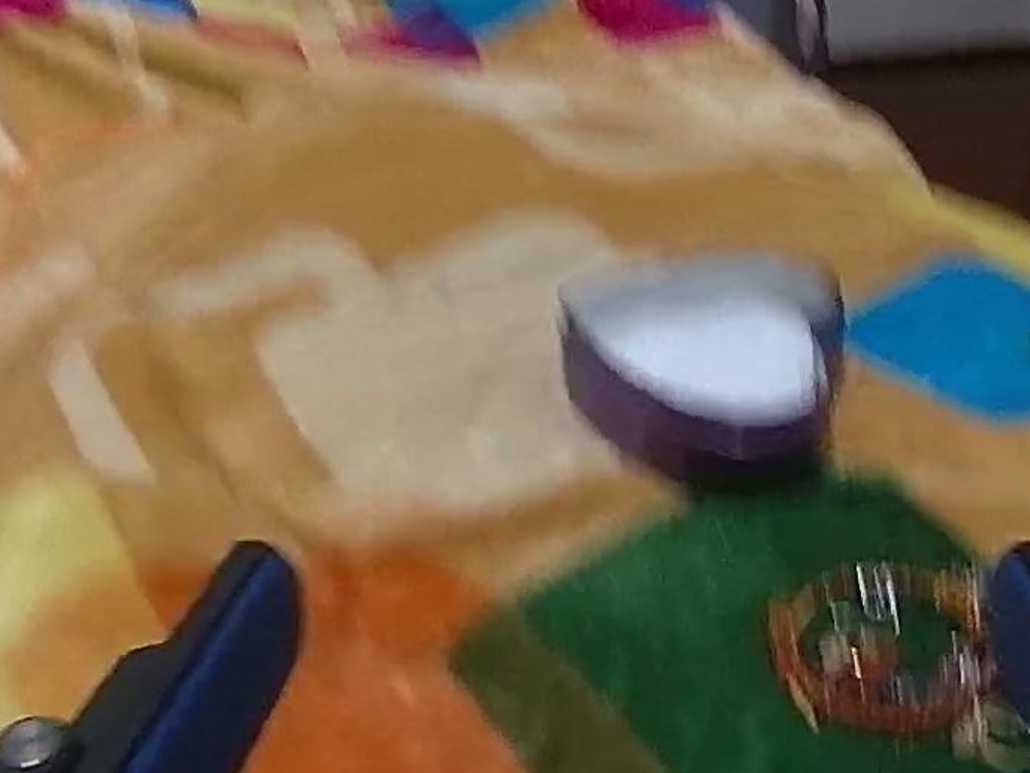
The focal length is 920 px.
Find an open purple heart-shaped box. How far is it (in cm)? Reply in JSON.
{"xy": [704, 373], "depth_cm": 30.0}
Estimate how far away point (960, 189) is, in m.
1.660
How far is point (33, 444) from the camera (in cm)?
27.0
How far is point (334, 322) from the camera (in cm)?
34.5
